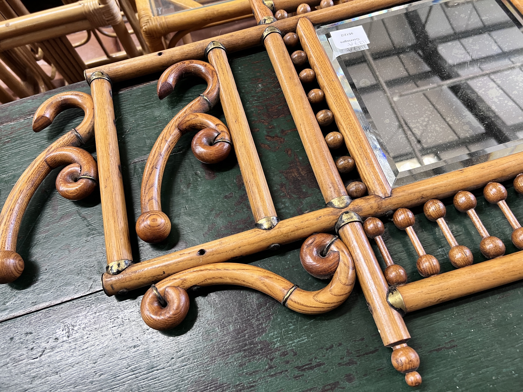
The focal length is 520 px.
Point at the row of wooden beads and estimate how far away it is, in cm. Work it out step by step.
Location: (323, 114)
Opposite edges: (276, 12), (356, 197)
Size in the image = sqrt((356 - 276)^2 + (197 - 12)^2) = 202 px
Actual size: about 27.6 cm
Distance = focal length * actual size / size in the image = 520 * 27.6 / 202 = 71.0 cm
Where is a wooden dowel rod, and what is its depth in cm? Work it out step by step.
Location: (111, 177)
Opposite edges: (100, 77), (120, 268)
Size in the image = sqrt((120 - 100)^2 + (268 - 77)^2) = 192 px
Actual size: about 25.3 cm
Distance = focal length * actual size / size in the image = 520 * 25.3 / 192 = 68.5 cm
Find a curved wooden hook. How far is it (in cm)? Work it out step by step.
Location: (256, 282)
Opposite edges: (141, 302), (353, 269)
Size in the image = sqrt((353 - 141)^2 + (302 - 269)^2) = 215 px
Actual size: about 25.3 cm
Distance = focal length * actual size / size in the image = 520 * 25.3 / 215 = 61.2 cm
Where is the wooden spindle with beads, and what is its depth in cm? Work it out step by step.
Location: (455, 249)
Opposite edges: (429, 200), (466, 266)
Size in the image = sqrt((466 - 429)^2 + (266 - 200)^2) = 76 px
Actual size: about 9.1 cm
Distance = focal length * actual size / size in the image = 520 * 9.1 / 76 = 62.3 cm
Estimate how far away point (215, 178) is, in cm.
73.2
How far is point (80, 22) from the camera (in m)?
0.89
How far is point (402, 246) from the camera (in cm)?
66.8
